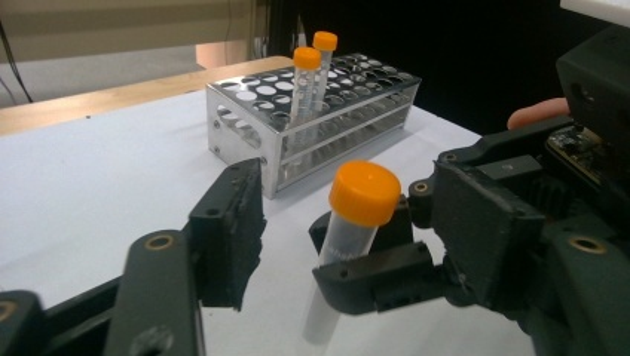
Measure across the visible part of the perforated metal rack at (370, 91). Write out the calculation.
Physical size ≈ 24.8 cm
Edges: (209, 146), (409, 106)
Size in the image = √((409 - 209)² + (146 - 106)²) = 204 px
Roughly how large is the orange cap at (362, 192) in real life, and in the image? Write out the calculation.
Physical size ≈ 1.9 cm
Edges: (335, 180), (394, 206)
Size in the image = √((394 - 335)² + (206 - 180)²) = 64 px
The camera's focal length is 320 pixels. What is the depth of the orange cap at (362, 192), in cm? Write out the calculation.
Distance = focal length · physical size / size in the image = 320 · 1.9 / 64 = 9.5 cm
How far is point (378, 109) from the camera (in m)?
0.361
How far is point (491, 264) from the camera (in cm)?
7.1
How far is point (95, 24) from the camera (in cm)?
125.9
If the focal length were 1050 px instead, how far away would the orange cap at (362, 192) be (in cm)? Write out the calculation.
Distance = focal length · physical size / size in the image = 1050 · 1.9 / 64 = 31.2 cm
